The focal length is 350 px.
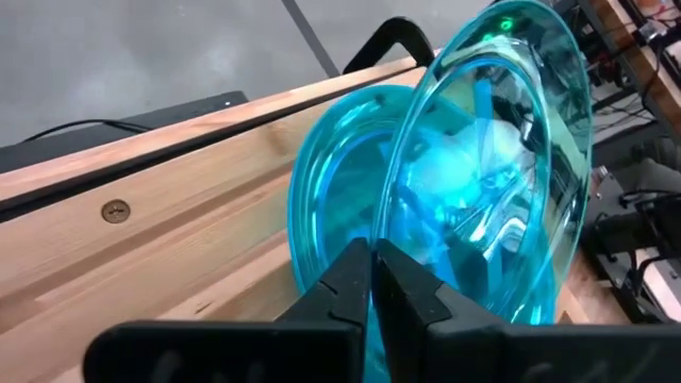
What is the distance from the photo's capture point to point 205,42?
132.5 centimetres

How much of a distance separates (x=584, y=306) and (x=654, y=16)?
4.644 ft

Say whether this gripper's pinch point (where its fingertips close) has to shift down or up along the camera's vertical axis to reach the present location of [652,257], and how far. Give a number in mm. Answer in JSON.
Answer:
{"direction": "down", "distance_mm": 82}

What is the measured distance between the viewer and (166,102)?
1.180m

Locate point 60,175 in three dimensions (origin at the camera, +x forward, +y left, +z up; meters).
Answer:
(0.219, 0.182, 0.012)

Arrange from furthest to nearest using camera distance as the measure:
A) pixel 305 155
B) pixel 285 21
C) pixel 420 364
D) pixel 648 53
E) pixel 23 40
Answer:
1. pixel 285 21
2. pixel 648 53
3. pixel 23 40
4. pixel 305 155
5. pixel 420 364

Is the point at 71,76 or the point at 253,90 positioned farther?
the point at 253,90

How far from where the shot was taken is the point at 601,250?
54.7 centimetres

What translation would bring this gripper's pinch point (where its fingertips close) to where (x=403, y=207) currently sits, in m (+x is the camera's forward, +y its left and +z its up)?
(0.029, -0.014, 0.014)

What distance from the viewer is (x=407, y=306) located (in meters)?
0.068

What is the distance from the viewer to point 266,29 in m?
1.492

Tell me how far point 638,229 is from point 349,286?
61.5 centimetres

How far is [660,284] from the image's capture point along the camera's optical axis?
60.4 cm

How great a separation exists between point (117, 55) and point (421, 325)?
55.98 inches

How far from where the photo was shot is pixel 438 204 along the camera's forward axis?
0.489ft

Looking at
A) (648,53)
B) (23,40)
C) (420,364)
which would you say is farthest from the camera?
(648,53)

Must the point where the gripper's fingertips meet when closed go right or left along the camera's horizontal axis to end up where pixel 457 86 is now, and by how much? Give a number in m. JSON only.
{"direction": "right", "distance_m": 0.040}

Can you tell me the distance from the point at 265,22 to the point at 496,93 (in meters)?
1.564

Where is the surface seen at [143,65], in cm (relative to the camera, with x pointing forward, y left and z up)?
(118.2, 69.1, 44.6)

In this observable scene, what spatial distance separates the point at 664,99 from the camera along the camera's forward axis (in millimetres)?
1177

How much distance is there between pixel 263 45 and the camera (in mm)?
1454

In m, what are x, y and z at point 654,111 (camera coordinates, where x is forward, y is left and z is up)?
(1.204, -1.104, 0.293)

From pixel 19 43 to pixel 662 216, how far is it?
159.2 centimetres

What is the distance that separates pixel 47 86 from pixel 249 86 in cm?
62.6

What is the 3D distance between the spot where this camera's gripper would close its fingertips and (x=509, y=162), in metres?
0.100

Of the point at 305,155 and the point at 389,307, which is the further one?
the point at 305,155
